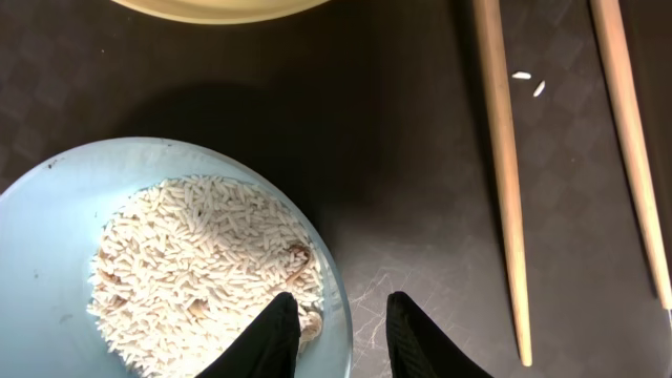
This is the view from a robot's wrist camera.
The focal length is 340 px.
Q1. Which side should I shove the light blue bowl seen at column 63, row 231 from, right or left, so it slides out of the frame across the closer side edge? Answer in JSON.
A1. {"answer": "right"}

Q2. Of left or right, which half of the picture lacks the part of the light blue bowl seen at column 63, row 231? Answer in JSON.
A2. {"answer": "right"}

